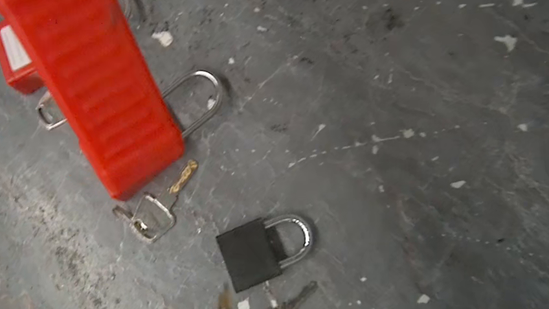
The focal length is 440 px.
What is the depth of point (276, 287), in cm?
24.6
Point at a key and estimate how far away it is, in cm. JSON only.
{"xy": [151, 218], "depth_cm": 25.8}
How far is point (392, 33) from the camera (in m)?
0.25
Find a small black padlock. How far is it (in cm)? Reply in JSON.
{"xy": [250, 248], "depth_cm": 24.0}
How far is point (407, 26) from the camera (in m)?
0.25
